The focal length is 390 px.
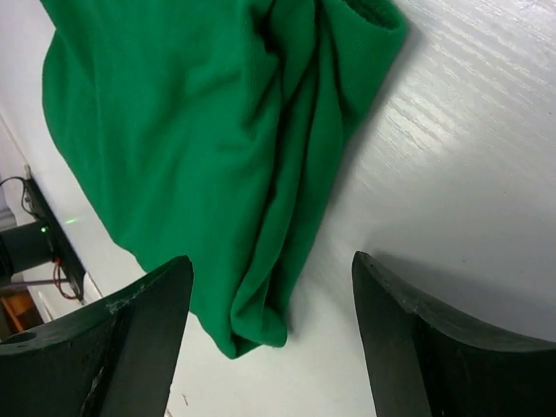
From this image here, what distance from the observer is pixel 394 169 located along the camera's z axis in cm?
12.8

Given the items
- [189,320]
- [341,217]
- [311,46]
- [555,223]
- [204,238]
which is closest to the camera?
[555,223]

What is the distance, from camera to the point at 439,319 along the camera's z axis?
0.083m

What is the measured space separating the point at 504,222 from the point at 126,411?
0.108 meters

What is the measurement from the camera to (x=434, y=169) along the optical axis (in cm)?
11.8

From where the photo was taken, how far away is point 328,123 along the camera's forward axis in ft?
0.427

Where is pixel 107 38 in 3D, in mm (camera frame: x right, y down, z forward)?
(-87, -87, 199)

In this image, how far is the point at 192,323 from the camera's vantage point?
303mm

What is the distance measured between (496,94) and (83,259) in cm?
53.7

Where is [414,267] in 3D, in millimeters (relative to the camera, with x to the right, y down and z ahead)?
(47, 20, 134)

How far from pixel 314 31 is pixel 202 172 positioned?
0.260 feet

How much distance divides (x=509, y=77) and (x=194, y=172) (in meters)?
0.127

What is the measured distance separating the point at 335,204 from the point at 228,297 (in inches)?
2.66

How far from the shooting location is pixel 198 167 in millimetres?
174

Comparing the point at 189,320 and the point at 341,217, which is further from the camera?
the point at 189,320

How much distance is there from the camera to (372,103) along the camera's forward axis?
0.127m

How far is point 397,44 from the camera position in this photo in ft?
0.373

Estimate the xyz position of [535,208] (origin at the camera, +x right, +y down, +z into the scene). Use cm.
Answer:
(6.7, 0.0, 10.0)

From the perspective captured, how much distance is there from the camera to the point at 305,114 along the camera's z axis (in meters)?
0.130

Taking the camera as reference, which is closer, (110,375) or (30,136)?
(110,375)

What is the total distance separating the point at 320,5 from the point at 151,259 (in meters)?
0.177

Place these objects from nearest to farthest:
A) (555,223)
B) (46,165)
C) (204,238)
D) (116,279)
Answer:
(555,223)
(204,238)
(116,279)
(46,165)
